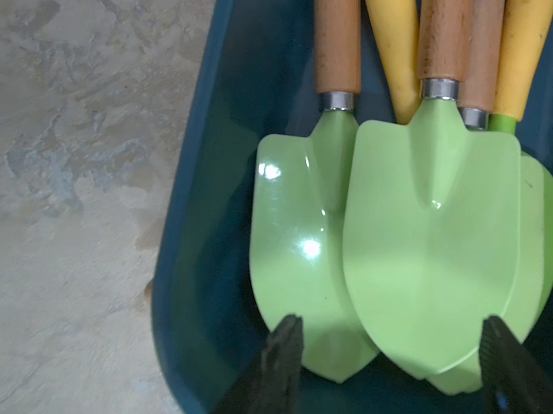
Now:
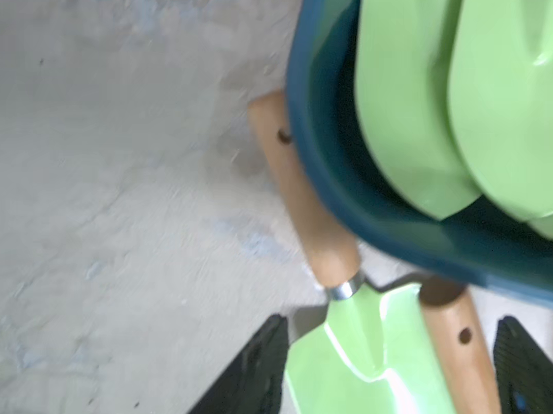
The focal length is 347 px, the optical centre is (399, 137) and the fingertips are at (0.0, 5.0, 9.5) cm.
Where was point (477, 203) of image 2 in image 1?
[378, 359]
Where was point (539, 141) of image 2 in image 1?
[433, 290]
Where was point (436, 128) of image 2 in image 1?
[336, 282]
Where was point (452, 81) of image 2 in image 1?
[345, 239]
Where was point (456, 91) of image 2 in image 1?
[348, 249]
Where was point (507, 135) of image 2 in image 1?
[401, 288]
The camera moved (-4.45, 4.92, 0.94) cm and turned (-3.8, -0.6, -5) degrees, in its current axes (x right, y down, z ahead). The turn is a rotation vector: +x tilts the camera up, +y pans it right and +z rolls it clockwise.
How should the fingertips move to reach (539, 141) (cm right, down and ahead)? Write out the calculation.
In image 1: (433, 290)
Lens distortion: small
Corrected for the turn = (433, 290) rotated by (3.8, 0.6, 5) degrees = (424, 266)
Disparity in y = 266 - 141 = 125 px
Pixels from centre = 266 - 137 = 129 px
Depth = (focal length × move down - pixels from centre × move ahead) / disparity = (347 × 4.92 - 129 × 0.94) / 125 = (1707.24 - 121.26) / 125 = 1585.98 / 125 = 12.7 cm
Right of the camera = (x - centre x) × depth / focal length = (539 - 399) × 12.7 / 347 = 5.1 cm
Down from the camera = (y - centre y) × depth / focal length = (141 - 137) × 12.7 / 347 = 0.1 cm
From the fingertips = (right, down, depth) - fingertips = (5.1, 0.1, 12.7) - (0.0, 5.0, 9.5) = (5.1, -4.9, 3.2) cm
Between the fingers? no
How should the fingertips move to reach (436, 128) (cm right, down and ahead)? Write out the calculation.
In image 1: (336, 282)
Lens distortion: small
Corrected for the turn = (336, 282) rotated by (3.8, 0.6, 5) degrees = (330, 250)
Disparity in y = 250 - 128 = 122 px
Pixels from centre = 250 - 137 = 113 px
Depth = (focal length × move down - pixels from centre × move ahead) / disparity = (347 × 4.92 - 113 × 0.94) / 122 = (1707.24 - 106.22) / 122 = 1601.02 / 122 = 13.1 cm
Right of the camera = (x - centre x) × depth / focal length = (436 - 399) × 13.1 / 347 = 1.4 cm
Down from the camera = (y - centre y) × depth / focal length = (128 - 137) × 13.1 / 347 = -0.3 cm
From the fingertips = (right, down, depth) - fingertips = (1.4, -0.3, 13.1) - (0.0, 5.0, 9.5) = (1.4, -5.3, 3.6) cm
Between the fingers? no
